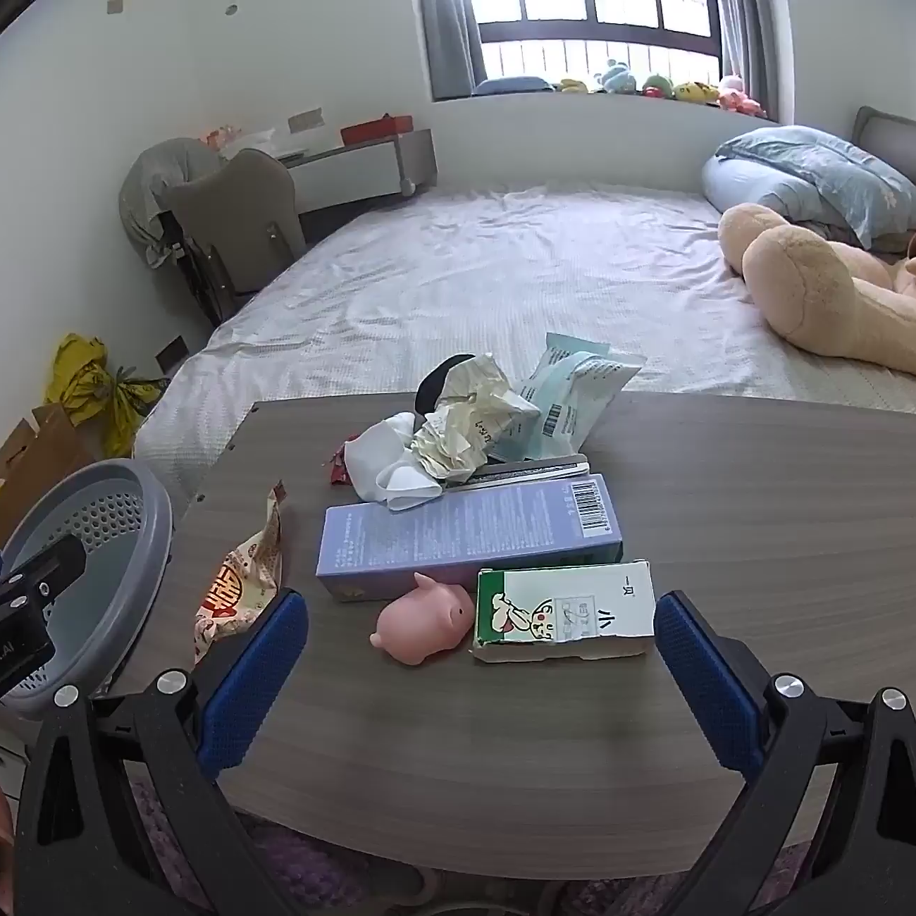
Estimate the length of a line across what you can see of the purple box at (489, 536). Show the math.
Real span: about 15.0 cm
Endpoints: (318, 557), (617, 522)
Apparent span = sqrt((617 - 318)^2 + (557 - 522)^2) = 301 px
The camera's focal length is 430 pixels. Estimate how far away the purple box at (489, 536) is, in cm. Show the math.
Depth = focal length * real span / apparent span = 430 * 15.0 / 301 = 21.4 cm
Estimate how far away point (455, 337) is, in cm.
58.0
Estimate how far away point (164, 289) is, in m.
1.260
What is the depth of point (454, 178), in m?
1.450
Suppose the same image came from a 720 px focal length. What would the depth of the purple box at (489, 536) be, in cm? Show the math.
Depth = focal length * real span / apparent span = 720 * 15.0 / 301 = 35.9 cm
